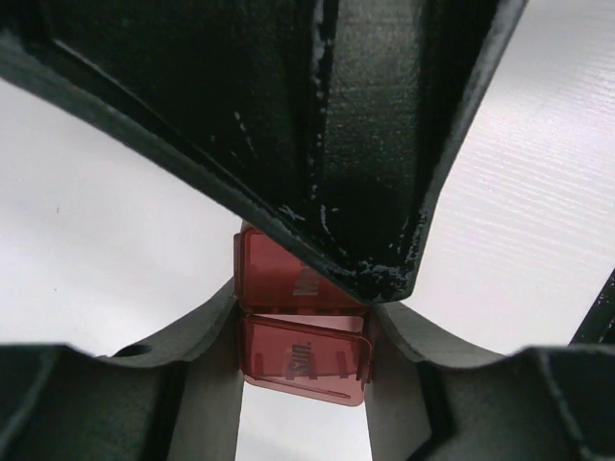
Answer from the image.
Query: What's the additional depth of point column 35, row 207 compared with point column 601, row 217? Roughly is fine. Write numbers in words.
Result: One hundred seventy-nine millimetres
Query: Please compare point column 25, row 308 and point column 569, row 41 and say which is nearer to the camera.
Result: Point column 569, row 41
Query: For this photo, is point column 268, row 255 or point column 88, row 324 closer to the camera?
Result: Point column 268, row 255
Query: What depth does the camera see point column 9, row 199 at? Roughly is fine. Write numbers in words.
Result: Four hundred fifty-five millimetres
